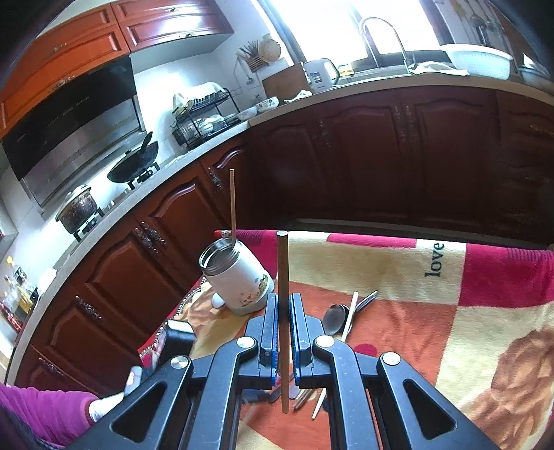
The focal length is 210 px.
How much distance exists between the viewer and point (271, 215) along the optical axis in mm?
1333

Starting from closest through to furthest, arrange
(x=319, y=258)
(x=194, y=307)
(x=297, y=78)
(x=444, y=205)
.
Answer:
1. (x=319, y=258)
2. (x=194, y=307)
3. (x=444, y=205)
4. (x=297, y=78)

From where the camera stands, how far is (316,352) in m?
0.075

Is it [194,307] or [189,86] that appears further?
[189,86]

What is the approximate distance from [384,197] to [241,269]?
882mm

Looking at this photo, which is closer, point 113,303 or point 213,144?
point 113,303

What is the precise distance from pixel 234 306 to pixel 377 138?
2.779 ft

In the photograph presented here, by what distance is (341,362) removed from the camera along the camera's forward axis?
2.59 inches

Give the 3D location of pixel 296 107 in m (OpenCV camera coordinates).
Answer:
(0.082, -0.649, 0.852)

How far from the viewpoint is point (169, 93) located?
113.5cm

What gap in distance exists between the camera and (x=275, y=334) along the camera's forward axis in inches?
3.44

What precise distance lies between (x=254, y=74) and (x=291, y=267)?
66.87 inches

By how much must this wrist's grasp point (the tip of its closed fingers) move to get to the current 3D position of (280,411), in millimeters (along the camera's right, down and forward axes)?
(1, 193, 100)

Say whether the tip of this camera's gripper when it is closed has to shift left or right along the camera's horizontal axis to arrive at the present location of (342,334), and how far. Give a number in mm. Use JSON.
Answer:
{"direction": "right", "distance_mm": 94}

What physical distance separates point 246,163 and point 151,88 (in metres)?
1.021

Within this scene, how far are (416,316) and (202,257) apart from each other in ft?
1.222

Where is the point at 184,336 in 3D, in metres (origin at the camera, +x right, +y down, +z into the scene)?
(-0.085, 0.083, 0.167)

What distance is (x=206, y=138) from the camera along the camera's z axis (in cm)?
123.0

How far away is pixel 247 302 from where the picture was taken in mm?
377

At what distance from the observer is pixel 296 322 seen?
0.307 ft

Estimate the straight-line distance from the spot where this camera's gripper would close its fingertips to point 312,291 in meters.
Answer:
0.251

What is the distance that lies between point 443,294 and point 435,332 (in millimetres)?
57

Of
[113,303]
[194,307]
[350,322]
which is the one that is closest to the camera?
[350,322]

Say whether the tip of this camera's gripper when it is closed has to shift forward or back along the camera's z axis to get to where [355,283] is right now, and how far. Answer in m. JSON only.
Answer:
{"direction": "forward", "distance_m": 0.202}

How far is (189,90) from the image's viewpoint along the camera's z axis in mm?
1092

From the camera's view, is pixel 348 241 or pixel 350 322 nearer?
pixel 350 322

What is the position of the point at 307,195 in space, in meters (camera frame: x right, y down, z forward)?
(0.173, -0.298, 1.249)
